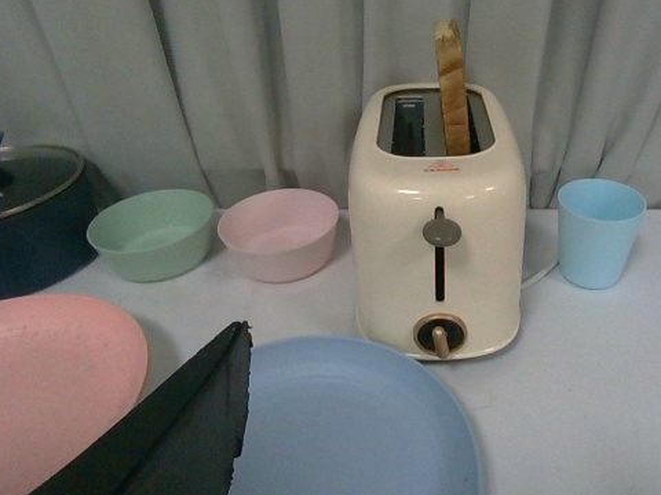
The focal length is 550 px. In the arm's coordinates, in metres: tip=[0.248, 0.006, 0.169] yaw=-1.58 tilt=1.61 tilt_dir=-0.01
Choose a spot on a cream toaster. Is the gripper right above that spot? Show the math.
Cream toaster: at (438, 223)
Going straight down, the gripper lands: below the picture
Offset right in the picture ≈ 0.007 m
Offset up in the picture ≈ 0.226 m
Picture right, in the arm's axes = (cos(yaw), sin(yaw)) = (cos(-1.58), sin(-1.58)) = (-0.009, -1.000)
Picture up, in the arm's axes = (-sin(yaw), cos(yaw)) = (1.000, -0.009)
Move = offset right · picture right + offset up · picture up = 0.007 · (-0.009, -1.000) + 0.226 · (1.000, -0.009) = (0.226, -0.009) m
New position = tip + move = (0.248, 0.006) + (0.226, -0.009) = (0.474, -0.003) m
Distance to move = √(0.226² + (-0.009)²) = 0.226 m
Lined up (within 0.02 m)? 0.226 ≥ 0.02, so no
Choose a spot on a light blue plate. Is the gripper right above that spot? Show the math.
Light blue plate: at (354, 429)
Going straight down, the gripper lands: below the picture
Offset right in the picture ≈ -0.054 m
Offset up in the picture ≈ 0.185 m
Picture right, in the arm's axes = (cos(yaw), sin(yaw)) = (cos(-1.58), sin(-1.58)) = (-0.009, -1.000)
Picture up, in the arm's axes = (-sin(yaw), cos(yaw)) = (1.000, -0.009)
Move = offset right · picture right + offset up · picture up = -0.054 · (-0.009, -1.000) + 0.185 · (1.000, -0.009) = (0.185, 0.052) m
New position = tip + move = (0.248, 0.006) + (0.185, 0.052) = (0.433, 0.058) m
Distance to move = √(0.185² + 0.052²) = 0.192 m
Lined up (within 0.02 m)? 0.192 ≥ 0.02, so no
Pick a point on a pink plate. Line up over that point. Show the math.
Pink plate: at (43, 388)
Going straight down, the gripper lands: below the picture
Offset right in the picture ≈ -0.296 m
Offset up in the picture ≈ 0.222 m
Picture right, in the arm's axes = (cos(yaw), sin(yaw)) = (cos(-1.58), sin(-1.58)) = (-0.009, -1.000)
Picture up, in the arm's axes = (-sin(yaw), cos(yaw)) = (1.000, -0.009)
Move = offset right · picture right + offset up · picture up = -0.296 · (-0.009, -1.000) + 0.222 · (1.000, -0.009) = (0.225, 0.294) m
New position = tip + move = (0.248, 0.006) + (0.225, 0.294) = (0.473, 0.300) m
Distance to move = √(0.225² + 0.294²) = 0.370 m
Lined up before the move (within 0.02 m)? 0.370 ≥ 0.02, so no
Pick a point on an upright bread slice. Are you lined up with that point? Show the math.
Upright bread slice: at (452, 92)
Going straight down, the gripper lands: below the picture
Offset right in the picture ≈ 0.022 m
Offset up in the picture ≈ 0.329 m
Picture right, in the arm's axes = (cos(yaw), sin(yaw)) = (cos(-1.58), sin(-1.58)) = (-0.009, -1.000)
Picture up, in the arm's axes = (-sin(yaw), cos(yaw)) = (1.000, -0.009)
Move = offset right · picture right + offset up · picture up = 0.022 · (-0.009, -1.000) + 0.329 · (1.000, -0.009) = (0.329, -0.025) m
New position = tip + move = (0.248, 0.006) + (0.329, -0.025) = (0.577, -0.019) m
Distance to move = √(0.329² + (-0.025)²) = 0.330 m
Lined up (within 0.02 m)? 0.330 ≥ 0.02, so no
